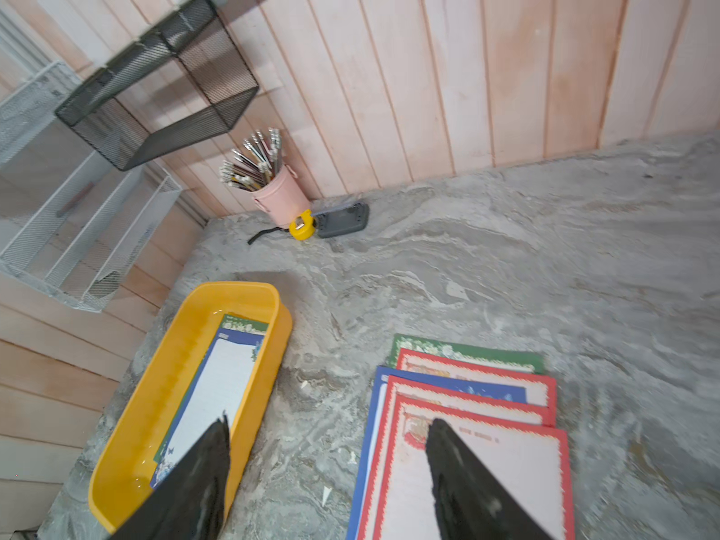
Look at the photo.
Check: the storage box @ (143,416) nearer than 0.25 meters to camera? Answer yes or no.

No.

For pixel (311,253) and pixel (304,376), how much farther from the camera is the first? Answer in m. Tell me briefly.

Estimated 0.14 meters.

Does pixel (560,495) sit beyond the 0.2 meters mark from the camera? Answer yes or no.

Yes.

